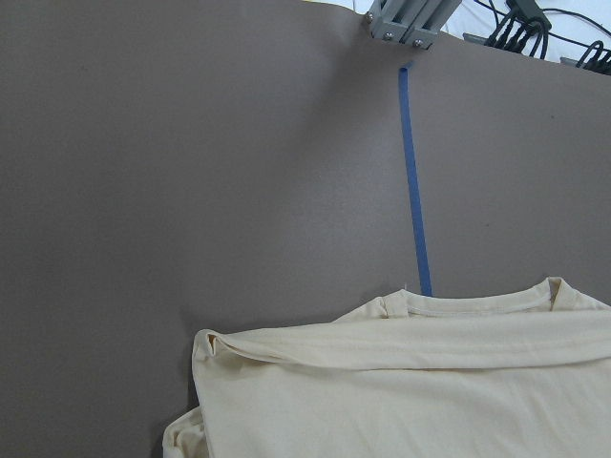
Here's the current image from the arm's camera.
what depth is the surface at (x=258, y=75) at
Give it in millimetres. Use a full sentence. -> From the look of it, the surface at (x=258, y=75) is 387 mm from the camera.
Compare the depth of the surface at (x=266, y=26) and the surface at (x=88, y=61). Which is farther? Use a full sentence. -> Of the two, the surface at (x=266, y=26) and the surface at (x=88, y=61), the farther is the surface at (x=266, y=26).
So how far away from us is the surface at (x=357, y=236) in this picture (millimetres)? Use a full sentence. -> In this image, the depth of the surface at (x=357, y=236) is roughly 363 mm.
